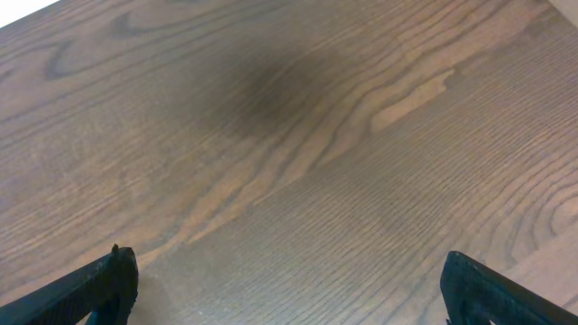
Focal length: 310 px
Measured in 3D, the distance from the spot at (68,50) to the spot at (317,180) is 33.7 cm.
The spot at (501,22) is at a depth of 37.1 cm.
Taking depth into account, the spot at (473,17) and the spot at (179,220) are 41.5 cm apart.
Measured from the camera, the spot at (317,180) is 32.3 cm away.
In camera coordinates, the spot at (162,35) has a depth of 37.2 cm.
